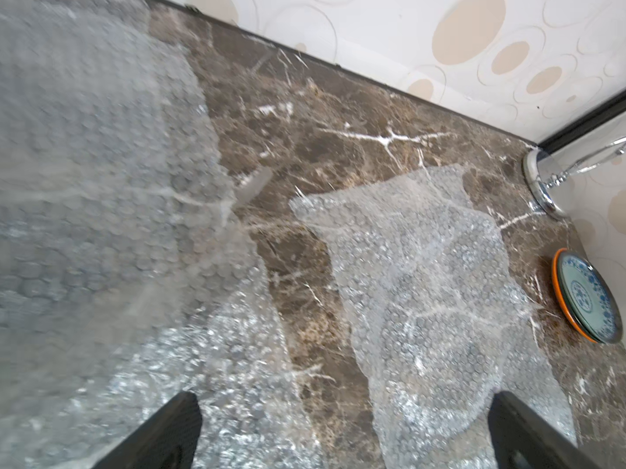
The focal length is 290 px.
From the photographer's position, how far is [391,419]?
25.9 cm

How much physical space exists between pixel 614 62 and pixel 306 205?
647 mm

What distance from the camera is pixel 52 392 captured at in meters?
0.183

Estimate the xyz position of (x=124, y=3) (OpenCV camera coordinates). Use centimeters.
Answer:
(-17.3, -20.2, 30.0)

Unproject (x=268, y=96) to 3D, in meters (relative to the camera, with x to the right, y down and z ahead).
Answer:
(-0.047, -0.143, 0.336)

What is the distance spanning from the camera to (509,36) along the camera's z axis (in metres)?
0.434

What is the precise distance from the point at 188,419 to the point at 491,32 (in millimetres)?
568

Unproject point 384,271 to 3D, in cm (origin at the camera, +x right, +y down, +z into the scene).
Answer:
(8.0, 3.8, 31.7)

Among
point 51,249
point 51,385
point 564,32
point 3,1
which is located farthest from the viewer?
point 564,32

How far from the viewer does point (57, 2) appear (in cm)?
27.0

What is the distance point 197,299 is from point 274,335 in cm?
6.5

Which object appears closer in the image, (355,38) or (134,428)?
(134,428)

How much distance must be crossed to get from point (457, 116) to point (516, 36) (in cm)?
13.2

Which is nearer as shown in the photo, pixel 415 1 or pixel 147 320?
pixel 147 320

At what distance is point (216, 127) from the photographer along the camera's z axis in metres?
0.296

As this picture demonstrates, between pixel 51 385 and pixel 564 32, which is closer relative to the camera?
pixel 51 385

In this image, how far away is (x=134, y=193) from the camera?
0.793 feet

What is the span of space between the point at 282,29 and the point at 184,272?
0.324 meters

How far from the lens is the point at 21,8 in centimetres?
25.6

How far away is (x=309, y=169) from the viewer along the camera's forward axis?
324 mm

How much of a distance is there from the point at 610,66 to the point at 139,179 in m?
0.774

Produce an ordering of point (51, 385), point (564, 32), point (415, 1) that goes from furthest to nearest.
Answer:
1. point (564, 32)
2. point (415, 1)
3. point (51, 385)

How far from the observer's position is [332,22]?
393 mm
